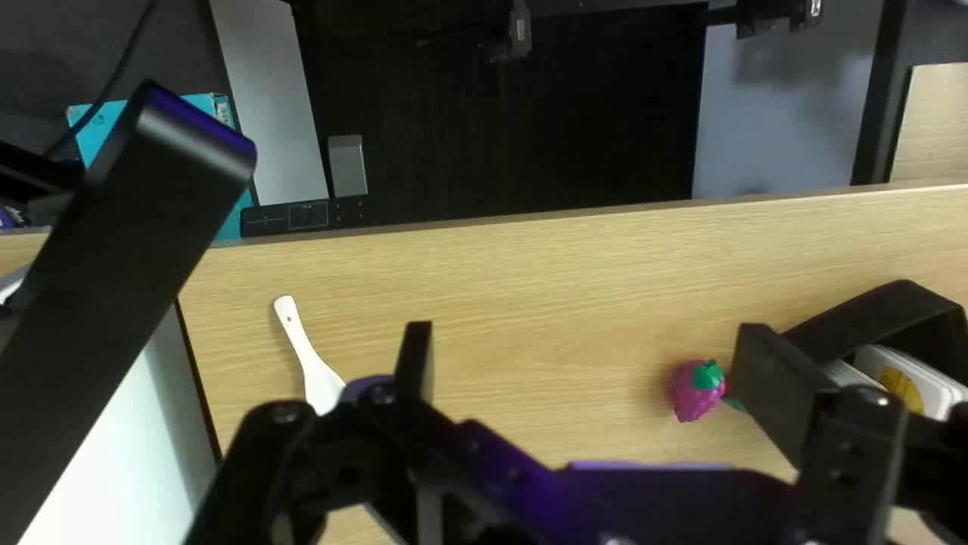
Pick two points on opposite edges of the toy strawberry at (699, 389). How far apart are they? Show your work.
Physical span ≈ 6.0 cm
Endpoints: (699, 360), (699, 417)
Span in the image = 417 − 360 = 57 px
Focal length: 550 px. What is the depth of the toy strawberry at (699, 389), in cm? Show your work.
Distance from the camera = focal length × physical span / span in the image = 550 × 6.0 / 57 = 57.9 cm
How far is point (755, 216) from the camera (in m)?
0.540
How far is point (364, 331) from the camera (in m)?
0.545
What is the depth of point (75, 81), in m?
0.977
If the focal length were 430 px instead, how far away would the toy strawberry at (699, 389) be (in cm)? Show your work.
Distance from the camera = focal length × physical span / span in the image = 430 × 6.0 / 57 = 45.3 cm
